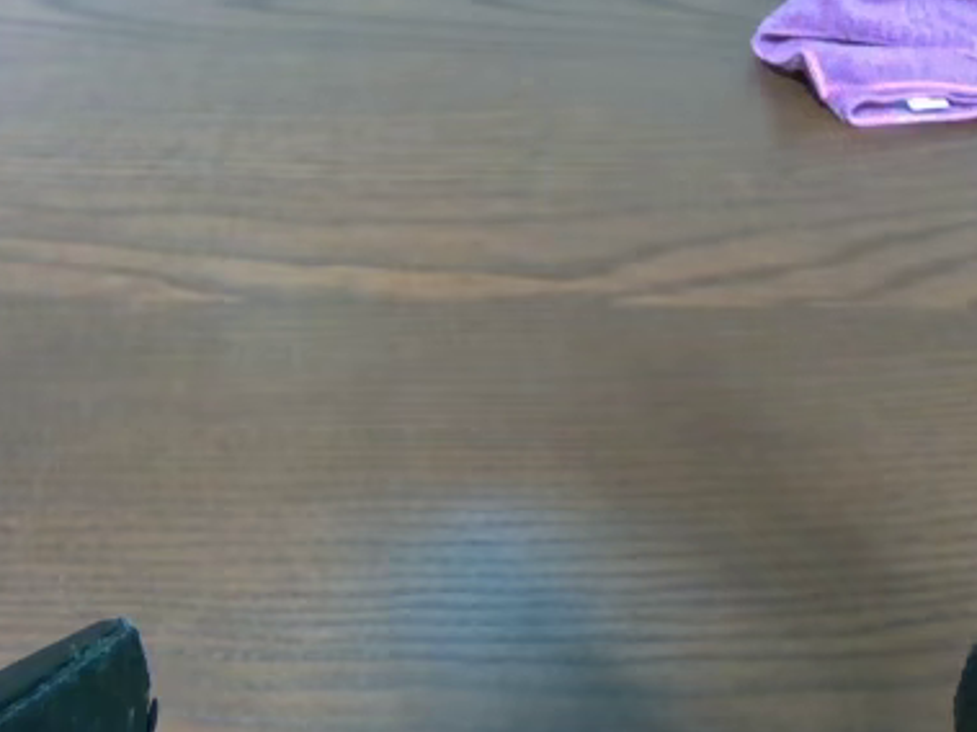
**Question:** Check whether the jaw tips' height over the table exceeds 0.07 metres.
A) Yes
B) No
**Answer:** A)

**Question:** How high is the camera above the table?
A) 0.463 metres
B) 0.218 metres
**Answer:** B)

